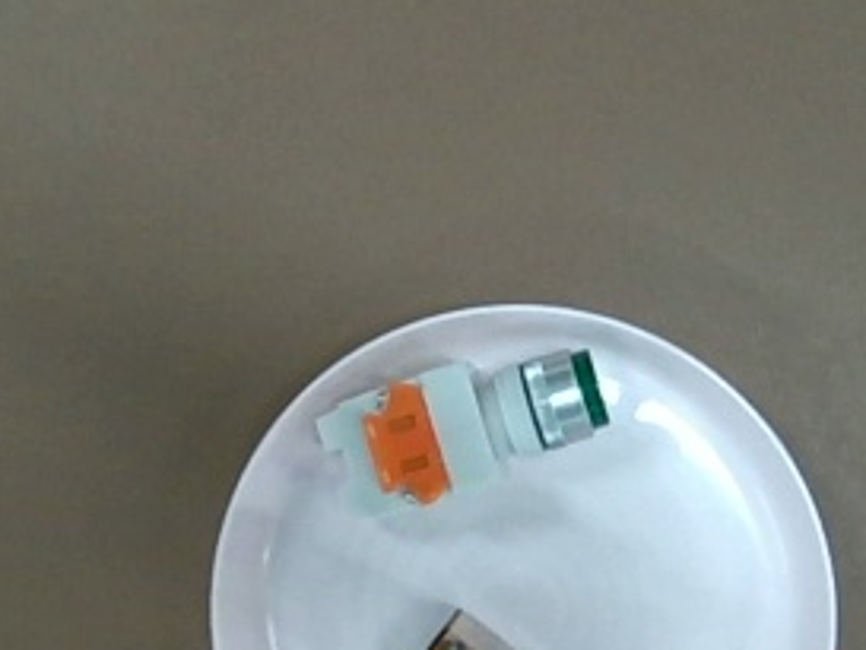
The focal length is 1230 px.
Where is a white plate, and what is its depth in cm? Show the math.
Pixel: (648, 559)
Opposite edges: (214, 615), (832, 615)
Apparent span = 832 - 214 = 618 px
Physical span: about 18.4 cm
Distance from the camera = focal length * physical span / apparent span = 1230 * 18.4 / 618 = 36.6 cm
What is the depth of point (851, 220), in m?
0.357
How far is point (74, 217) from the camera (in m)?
0.390
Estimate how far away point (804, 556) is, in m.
0.353
